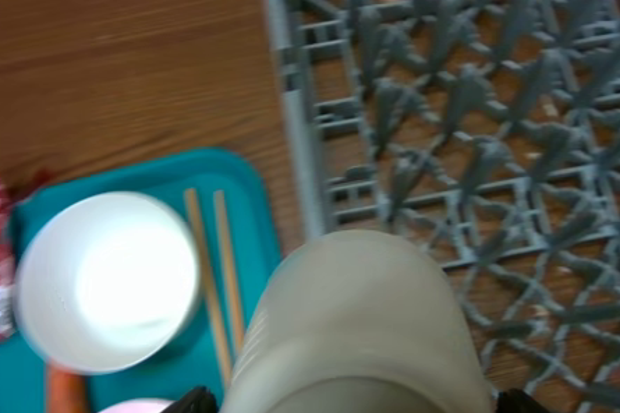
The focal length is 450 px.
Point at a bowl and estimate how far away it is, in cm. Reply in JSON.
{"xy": [105, 290], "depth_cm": 33.1}
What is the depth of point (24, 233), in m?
0.354
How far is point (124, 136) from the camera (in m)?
0.374
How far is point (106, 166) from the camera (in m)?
0.368
